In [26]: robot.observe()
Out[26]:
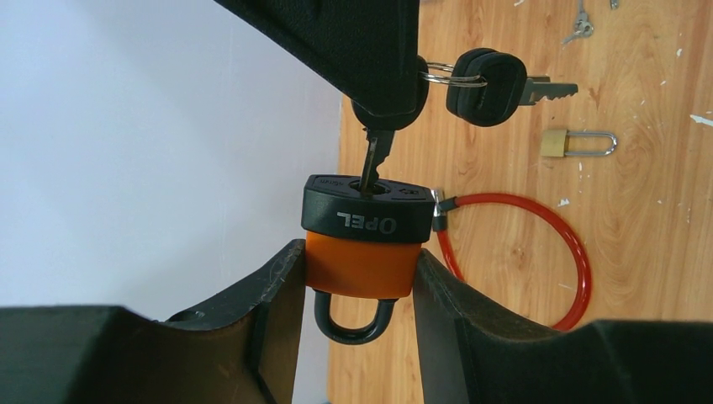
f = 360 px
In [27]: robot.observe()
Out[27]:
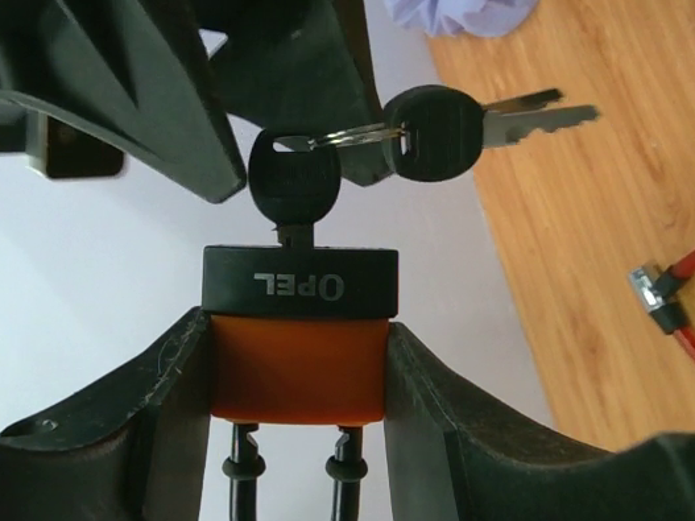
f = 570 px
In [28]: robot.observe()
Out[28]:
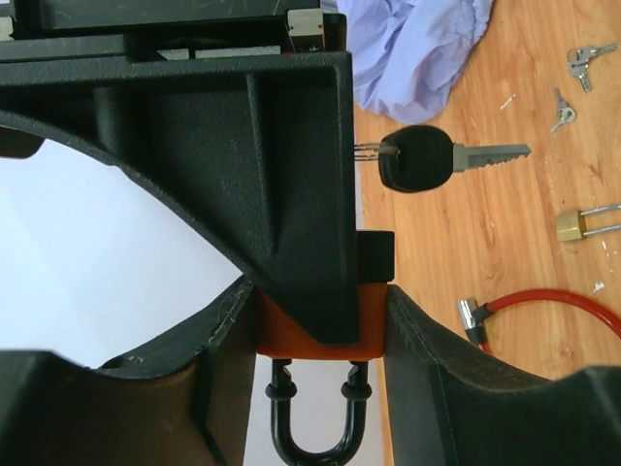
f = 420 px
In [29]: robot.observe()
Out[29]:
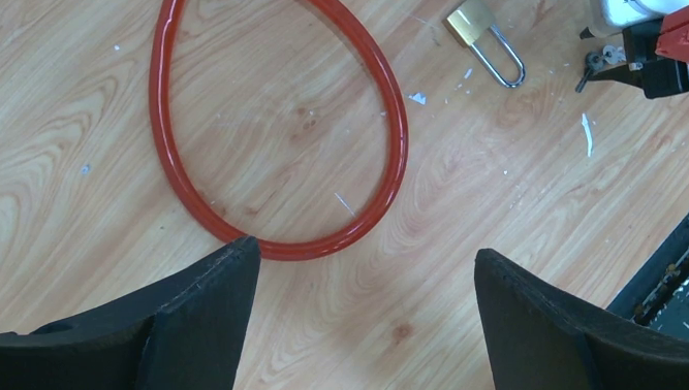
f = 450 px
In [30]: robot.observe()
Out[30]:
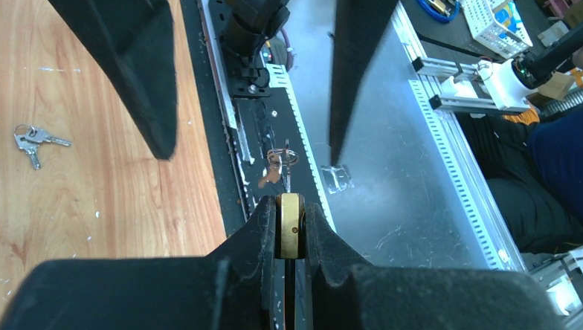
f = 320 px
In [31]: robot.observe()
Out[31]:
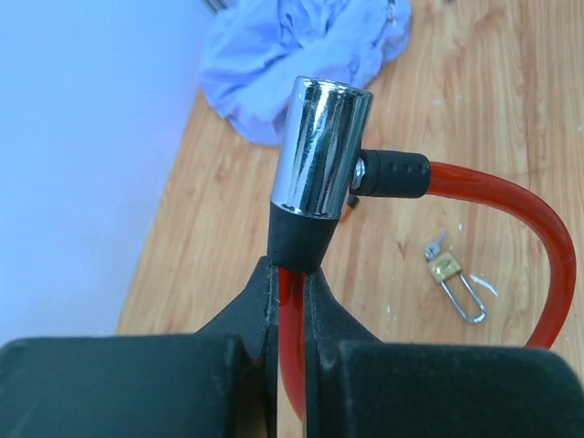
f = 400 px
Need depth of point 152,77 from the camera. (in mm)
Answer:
787 mm
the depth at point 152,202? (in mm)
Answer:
779 mm
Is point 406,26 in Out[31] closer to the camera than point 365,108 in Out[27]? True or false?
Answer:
false
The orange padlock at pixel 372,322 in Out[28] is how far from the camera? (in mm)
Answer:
129 mm
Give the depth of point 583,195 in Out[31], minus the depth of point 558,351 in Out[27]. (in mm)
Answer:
-329 mm
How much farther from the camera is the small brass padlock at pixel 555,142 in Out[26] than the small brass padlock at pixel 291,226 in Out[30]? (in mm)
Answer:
277 mm
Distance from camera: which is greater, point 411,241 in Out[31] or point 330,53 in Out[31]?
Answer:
point 330,53 in Out[31]
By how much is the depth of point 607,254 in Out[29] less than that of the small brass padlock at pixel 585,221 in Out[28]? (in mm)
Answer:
79 mm
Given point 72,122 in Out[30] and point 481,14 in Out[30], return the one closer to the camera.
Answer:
point 72,122 in Out[30]
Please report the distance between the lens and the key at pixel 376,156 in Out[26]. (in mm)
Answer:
119 mm
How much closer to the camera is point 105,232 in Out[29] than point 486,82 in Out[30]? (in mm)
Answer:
580 mm
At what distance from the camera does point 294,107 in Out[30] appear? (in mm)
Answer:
545 mm
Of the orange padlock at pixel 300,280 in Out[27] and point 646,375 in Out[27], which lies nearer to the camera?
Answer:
the orange padlock at pixel 300,280 in Out[27]
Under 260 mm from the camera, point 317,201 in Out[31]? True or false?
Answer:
true
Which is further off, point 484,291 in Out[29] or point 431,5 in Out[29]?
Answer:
point 431,5 in Out[29]
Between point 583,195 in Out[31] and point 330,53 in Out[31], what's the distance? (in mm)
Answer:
395 mm
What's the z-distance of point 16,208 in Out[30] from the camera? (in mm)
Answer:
317 mm
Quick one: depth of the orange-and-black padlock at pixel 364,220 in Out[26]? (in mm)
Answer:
121 mm
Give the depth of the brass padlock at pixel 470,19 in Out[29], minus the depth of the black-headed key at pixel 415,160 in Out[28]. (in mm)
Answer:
175 mm
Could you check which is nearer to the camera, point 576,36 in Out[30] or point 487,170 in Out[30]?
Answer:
point 576,36 in Out[30]
